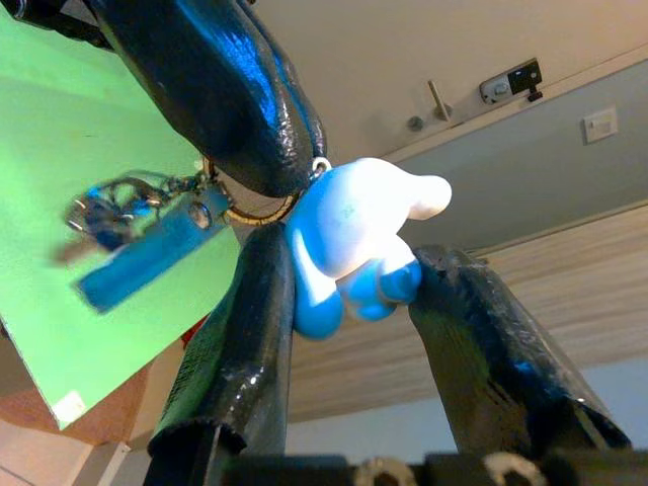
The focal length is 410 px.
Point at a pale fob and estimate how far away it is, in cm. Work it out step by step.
Position in the image: (342, 227)
Endpoints: (321, 337), (386, 162)
Apparent size = √((386 - 321)² + (337 - 162)²) = 187 px
Physical size ≈ 4.4 cm
Distance from the camera = focal length · physical size / apparent size = 410 · 4.4 / 187 = 9.6 cm
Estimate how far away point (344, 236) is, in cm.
9.0
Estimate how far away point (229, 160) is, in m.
0.095
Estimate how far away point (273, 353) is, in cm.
6.2
